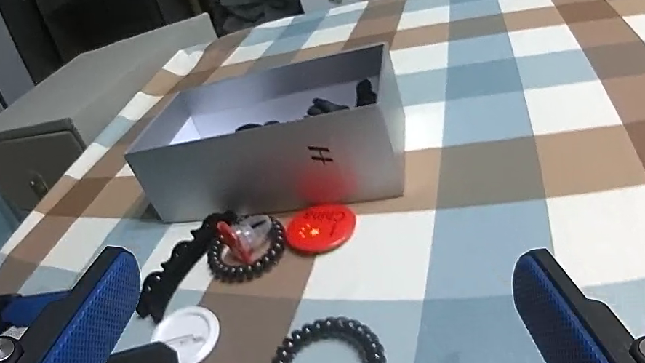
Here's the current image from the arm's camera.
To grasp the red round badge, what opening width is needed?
4.3 centimeters.
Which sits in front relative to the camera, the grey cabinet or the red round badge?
The red round badge.
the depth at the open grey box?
26.6 centimeters.
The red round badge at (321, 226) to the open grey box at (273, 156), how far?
5.0 centimeters.
